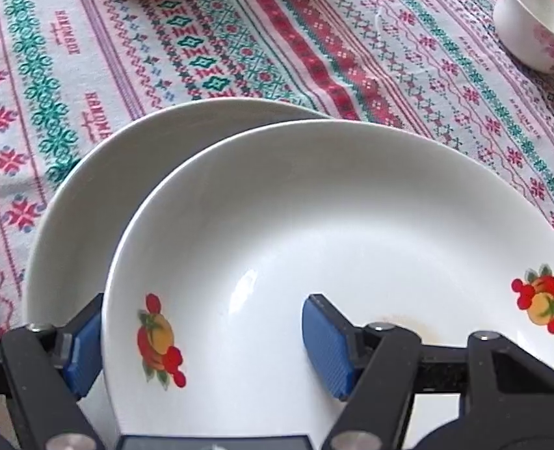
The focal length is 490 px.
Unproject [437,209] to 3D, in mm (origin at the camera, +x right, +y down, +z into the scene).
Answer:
(66, -6, 191)

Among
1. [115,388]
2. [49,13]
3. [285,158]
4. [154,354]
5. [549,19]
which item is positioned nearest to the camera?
[115,388]

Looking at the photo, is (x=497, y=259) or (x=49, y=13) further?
(x=49, y=13)

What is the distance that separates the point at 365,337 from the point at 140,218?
0.07 metres

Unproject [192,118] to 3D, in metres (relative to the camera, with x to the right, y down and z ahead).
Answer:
(-0.033, -0.043, 0.188)

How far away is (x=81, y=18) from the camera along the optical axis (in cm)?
25.0

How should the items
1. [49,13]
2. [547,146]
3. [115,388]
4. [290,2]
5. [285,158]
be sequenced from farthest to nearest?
[547,146] > [290,2] > [49,13] > [285,158] > [115,388]

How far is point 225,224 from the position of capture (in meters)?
0.16

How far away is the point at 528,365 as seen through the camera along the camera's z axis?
85 mm

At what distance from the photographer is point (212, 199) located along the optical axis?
16.0cm

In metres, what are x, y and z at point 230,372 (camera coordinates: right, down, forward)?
(-0.014, 0.048, 0.152)

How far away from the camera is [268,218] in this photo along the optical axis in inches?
6.84

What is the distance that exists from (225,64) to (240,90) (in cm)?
2.0

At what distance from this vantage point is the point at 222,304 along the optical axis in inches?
6.30

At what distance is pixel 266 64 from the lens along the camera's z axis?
278 millimetres

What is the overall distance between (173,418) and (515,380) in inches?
3.71

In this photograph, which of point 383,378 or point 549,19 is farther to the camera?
point 549,19

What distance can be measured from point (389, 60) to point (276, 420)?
0.26 m

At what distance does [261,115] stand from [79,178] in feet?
0.27

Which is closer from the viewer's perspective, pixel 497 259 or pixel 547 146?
pixel 497 259

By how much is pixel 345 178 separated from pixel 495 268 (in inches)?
2.89

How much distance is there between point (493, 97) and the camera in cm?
35.2

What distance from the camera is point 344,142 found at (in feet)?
0.59
